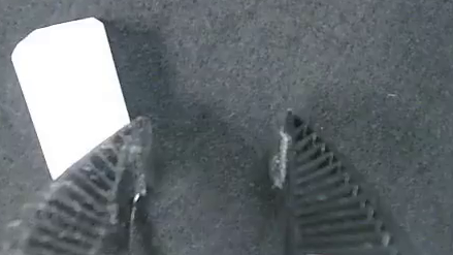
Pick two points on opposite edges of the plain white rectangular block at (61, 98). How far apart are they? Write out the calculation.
Actual span ≈ 2.7 cm
Edge pixels: (28, 110), (118, 80)
Apparent span = sqrt((118 - 28)^2 + (110 - 80)^2) = 95 px
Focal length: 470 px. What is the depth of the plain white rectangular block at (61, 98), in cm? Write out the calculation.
Depth = focal length * actual span / apparent span = 470 * 2.7 / 95 = 13.4 cm
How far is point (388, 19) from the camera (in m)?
0.15
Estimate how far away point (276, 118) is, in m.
0.15
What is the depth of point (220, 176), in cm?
15.2
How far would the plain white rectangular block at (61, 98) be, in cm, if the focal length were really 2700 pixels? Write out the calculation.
Depth = focal length * actual span / apparent span = 2700 * 2.7 / 95 = 76.7 cm
